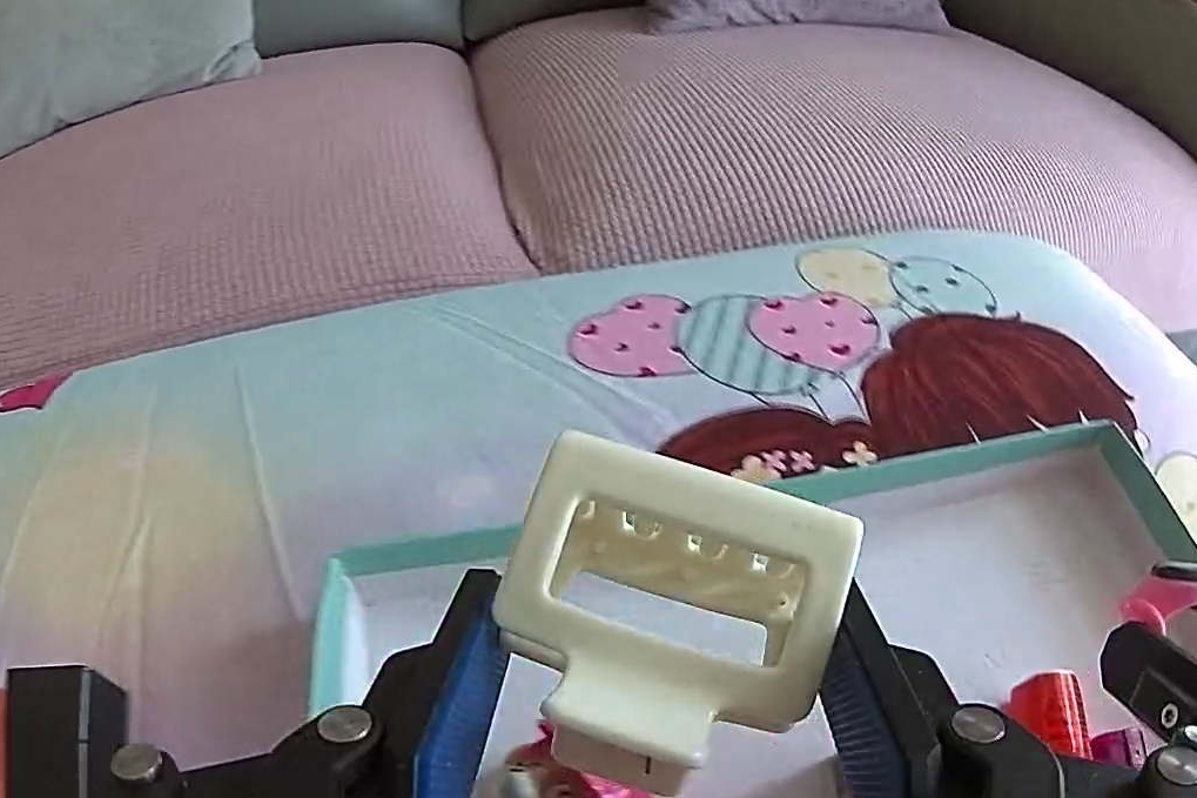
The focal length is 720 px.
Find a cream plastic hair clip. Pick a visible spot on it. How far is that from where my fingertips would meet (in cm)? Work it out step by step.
Where the fingertips would meet: at (650, 593), depth ~ 13.1 cm
Cream plastic hair clip: at (632, 706), depth ~ 9.5 cm
Forward = object depth - fingertip depth = 9.5 - 13.1 = -3.6 cm
Right of the fingertips ~ -0.2 cm
Down from the fingertips ~ 0.7 cm
Straight-line distance = sqrt(forward**2 + right**2 + down**2) = sqrt((-3.6)**2 + (-0.2)**2 + 0.7**2) = 3.7 cm
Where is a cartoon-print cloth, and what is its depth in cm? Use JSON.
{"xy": [142, 521], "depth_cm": 23.0}
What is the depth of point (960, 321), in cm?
33.2
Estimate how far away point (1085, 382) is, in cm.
30.0
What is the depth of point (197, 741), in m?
0.177
